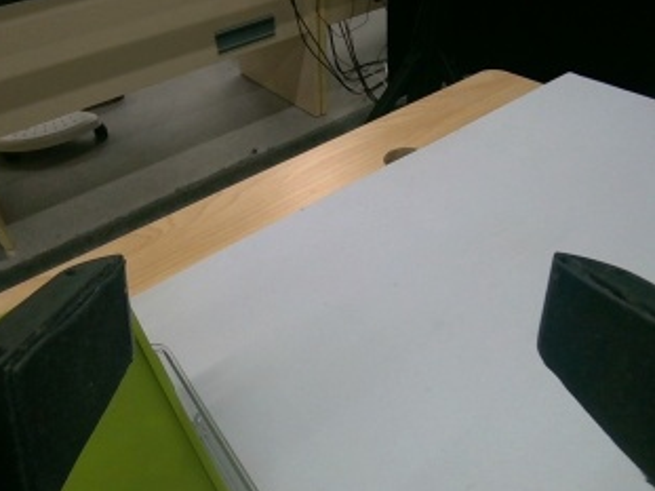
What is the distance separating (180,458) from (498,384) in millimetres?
184

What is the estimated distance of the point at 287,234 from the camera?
1.235ft

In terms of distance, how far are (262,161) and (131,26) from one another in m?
0.593

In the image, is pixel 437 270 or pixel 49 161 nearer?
pixel 437 270

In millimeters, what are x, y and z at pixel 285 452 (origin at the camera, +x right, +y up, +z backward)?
(-23, -113, -249)

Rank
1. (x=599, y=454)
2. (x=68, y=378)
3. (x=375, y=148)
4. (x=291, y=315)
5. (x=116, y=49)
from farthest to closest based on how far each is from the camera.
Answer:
1. (x=116, y=49)
2. (x=375, y=148)
3. (x=291, y=315)
4. (x=599, y=454)
5. (x=68, y=378)

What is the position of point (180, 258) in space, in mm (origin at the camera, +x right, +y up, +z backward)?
(-128, -11, -387)

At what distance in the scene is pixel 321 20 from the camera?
151.7cm

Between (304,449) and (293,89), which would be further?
(293,89)

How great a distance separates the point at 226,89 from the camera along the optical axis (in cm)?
201.0

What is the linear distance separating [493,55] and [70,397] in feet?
4.648

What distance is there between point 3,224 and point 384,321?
1526 millimetres

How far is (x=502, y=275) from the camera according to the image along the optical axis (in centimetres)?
34.1

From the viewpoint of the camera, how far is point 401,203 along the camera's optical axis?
403mm

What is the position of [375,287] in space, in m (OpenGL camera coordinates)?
(0.034, -0.030, -0.334)

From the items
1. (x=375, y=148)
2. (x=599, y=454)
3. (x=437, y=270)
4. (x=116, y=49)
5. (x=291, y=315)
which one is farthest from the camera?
(x=116, y=49)

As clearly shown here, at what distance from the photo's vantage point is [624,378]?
0.078 meters

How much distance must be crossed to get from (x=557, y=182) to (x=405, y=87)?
1.147m

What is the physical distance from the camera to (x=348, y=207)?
0.400 metres

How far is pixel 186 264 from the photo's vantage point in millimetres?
382

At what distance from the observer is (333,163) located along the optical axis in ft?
1.600

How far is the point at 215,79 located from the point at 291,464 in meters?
2.105

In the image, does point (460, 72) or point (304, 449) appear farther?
point (460, 72)
